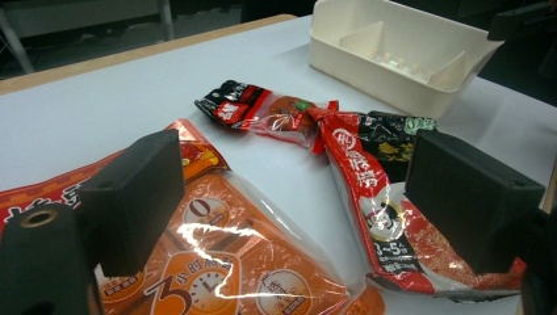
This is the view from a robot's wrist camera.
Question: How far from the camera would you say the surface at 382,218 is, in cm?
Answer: approximately 21.9 cm

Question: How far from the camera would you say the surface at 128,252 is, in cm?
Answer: approximately 7.0 cm

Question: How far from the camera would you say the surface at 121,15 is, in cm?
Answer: approximately 158.7 cm

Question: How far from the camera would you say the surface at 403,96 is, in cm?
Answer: approximately 37.1 cm

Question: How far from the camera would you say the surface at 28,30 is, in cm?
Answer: approximately 131.5 cm

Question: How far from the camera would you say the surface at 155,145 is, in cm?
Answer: approximately 8.5 cm

